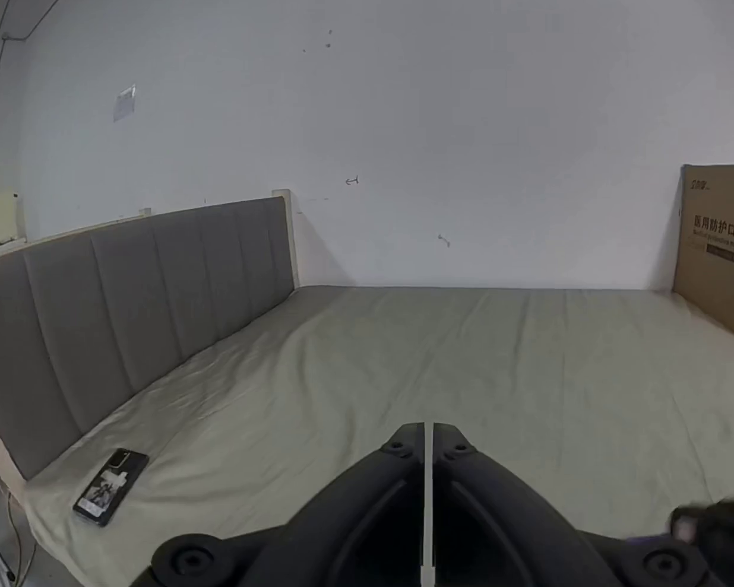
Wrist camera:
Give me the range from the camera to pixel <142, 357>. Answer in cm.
Relative to the camera, pixel <142, 357> sits at a depth of 64.9 cm.
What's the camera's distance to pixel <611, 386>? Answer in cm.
The camera sees pixel <611, 386> at a depth of 49.2 cm.
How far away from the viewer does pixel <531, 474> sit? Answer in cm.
Pixel <531, 474> appears at a camera distance of 36.0 cm.
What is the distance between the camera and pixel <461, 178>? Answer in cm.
Relative to the camera, pixel <461, 178> sits at a depth of 108.0 cm.
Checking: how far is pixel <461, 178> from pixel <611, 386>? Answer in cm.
Pixel <611, 386> lies at a distance from pixel <461, 178> of about 83.2 cm.
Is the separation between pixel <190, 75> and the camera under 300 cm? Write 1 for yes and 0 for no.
1
